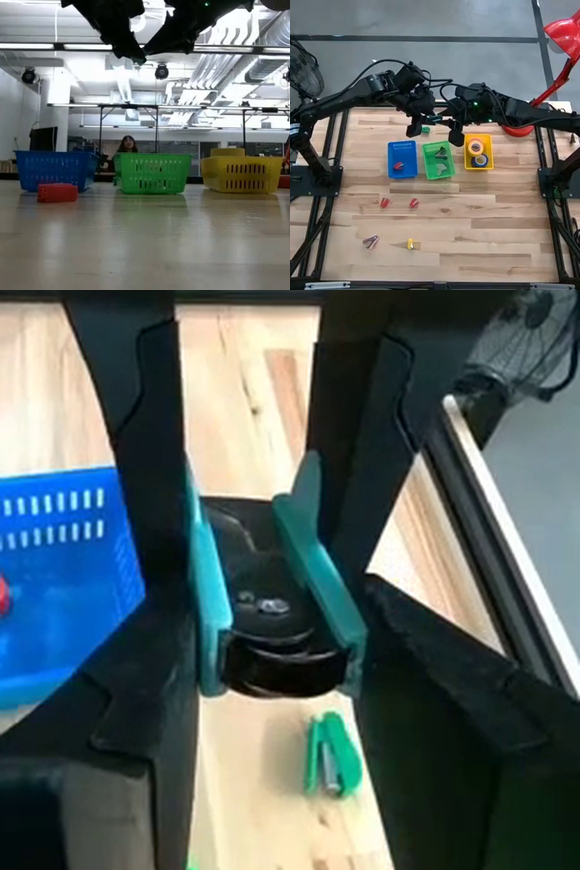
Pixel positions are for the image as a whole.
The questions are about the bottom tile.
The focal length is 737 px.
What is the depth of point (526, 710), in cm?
6.6
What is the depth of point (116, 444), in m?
0.112
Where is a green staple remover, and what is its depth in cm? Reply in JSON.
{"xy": [329, 748], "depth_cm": 36.1}
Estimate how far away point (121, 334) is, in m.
0.106
